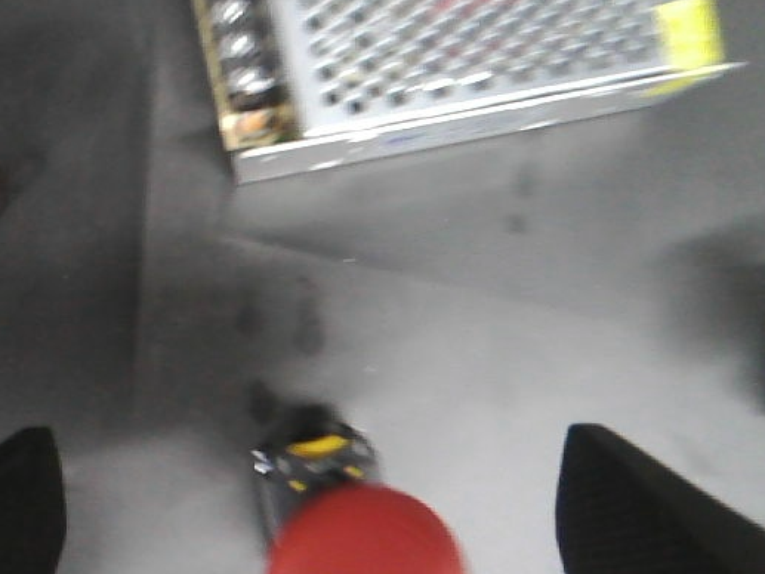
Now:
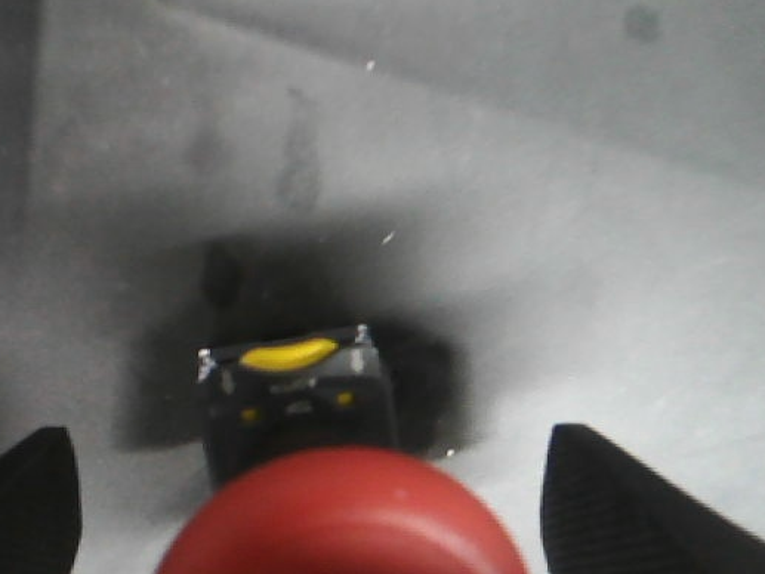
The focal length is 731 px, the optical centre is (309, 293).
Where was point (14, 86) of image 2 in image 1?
[126, 289]
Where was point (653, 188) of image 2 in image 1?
[536, 325]
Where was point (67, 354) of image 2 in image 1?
[161, 462]
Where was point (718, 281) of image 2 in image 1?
[587, 383]
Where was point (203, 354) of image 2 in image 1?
[255, 453]
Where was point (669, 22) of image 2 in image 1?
[533, 222]
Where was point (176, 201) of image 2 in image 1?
[230, 354]
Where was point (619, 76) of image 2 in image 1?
[505, 256]
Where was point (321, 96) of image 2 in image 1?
[320, 281]
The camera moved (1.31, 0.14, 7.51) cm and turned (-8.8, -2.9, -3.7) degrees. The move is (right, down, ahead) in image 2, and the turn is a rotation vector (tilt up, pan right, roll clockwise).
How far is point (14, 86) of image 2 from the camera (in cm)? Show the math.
Match in image 1: (126, 289)
Lens distortion: small
With the camera's turn undone = (126, 289) rotated by (8.8, 2.9, 3.7) degrees = (167, 166)
Shift in x = 167 - 14 = 153 px
Pixels from centre = 167 - 309 = -142 px
Depth = (focal length · move right - pixels from centre · move ahead) / shift = (731 · 1.31 - (-142) · 7.51) / 153 = (957.61 - (-1066.42)) / 153 = 2024.03 / 153 = 13.2 cm
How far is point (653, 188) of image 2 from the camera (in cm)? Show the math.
Match in image 1: (536, 325)
Lens distortion: small
With the camera's turn undone = (536, 325) rotated by (8.8, 2.9, 3.7) degrees = (579, 228)
Shift in x = 579 - 653 = -74 px
Pixels from centre = 579 - 309 = 270 px
Depth = (focal length · move right - pixels from centre · move ahead) / shift = (731 · 1.31 - 270 · 7.51) / (-74) = (957.61 - 2027.7) / (-74) = -1070.09 / (-74) = 14.5 cm
